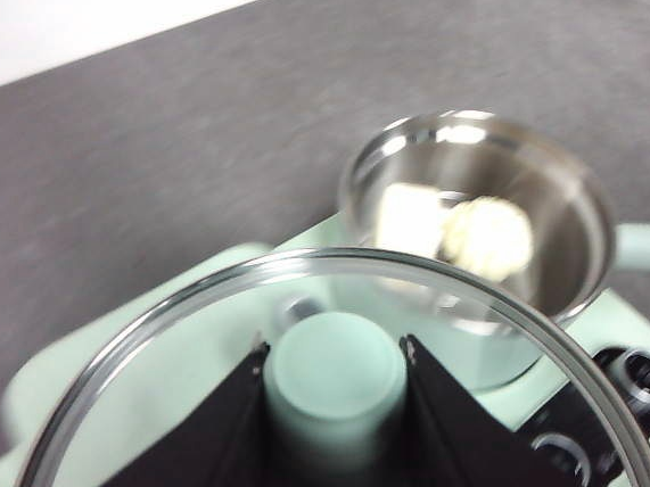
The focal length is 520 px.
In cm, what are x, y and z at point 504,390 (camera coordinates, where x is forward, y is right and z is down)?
(31.8, 11.0, 9.0)

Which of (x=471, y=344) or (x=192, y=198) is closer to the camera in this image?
(x=471, y=344)

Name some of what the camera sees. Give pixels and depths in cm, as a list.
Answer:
- ribbed bun (487,238): 30.9 cm
- smooth bun (408,215): 32.0 cm

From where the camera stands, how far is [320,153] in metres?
0.514

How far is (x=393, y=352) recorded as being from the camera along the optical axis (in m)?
0.110

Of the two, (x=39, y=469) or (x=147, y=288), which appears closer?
(x=39, y=469)

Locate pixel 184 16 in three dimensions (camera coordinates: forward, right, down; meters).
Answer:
(0.628, -0.169, -0.276)

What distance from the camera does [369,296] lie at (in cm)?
18.8

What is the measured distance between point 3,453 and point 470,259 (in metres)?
0.322

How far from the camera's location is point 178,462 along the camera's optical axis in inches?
2.99

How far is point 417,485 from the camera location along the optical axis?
0.102 meters

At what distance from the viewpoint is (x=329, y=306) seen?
18.8 cm

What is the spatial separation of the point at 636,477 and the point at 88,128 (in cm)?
52.8

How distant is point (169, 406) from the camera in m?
0.172

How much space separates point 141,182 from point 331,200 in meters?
0.175

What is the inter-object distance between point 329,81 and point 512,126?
0.289 meters

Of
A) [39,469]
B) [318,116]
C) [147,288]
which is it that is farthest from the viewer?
[318,116]

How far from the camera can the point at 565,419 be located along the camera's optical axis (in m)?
0.306
